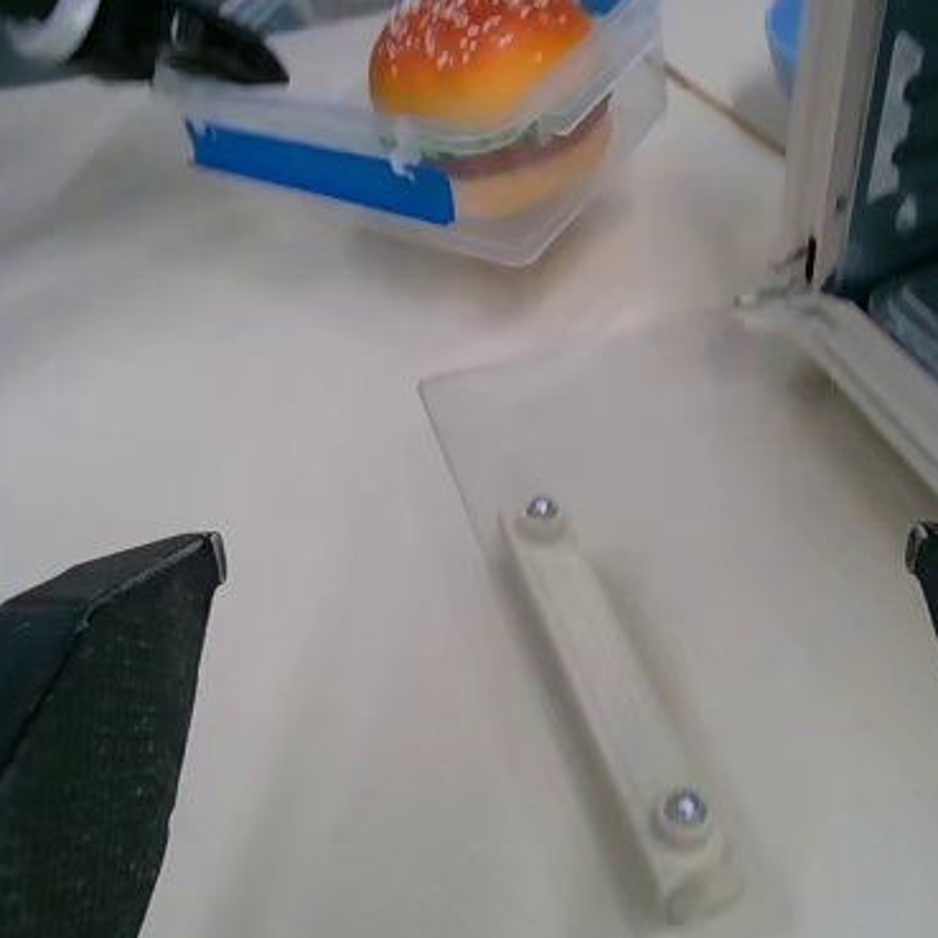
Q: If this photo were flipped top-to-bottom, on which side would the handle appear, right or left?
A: right
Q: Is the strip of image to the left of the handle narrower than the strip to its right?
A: no
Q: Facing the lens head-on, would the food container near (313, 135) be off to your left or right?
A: right
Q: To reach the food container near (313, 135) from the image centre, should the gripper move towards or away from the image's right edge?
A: away from
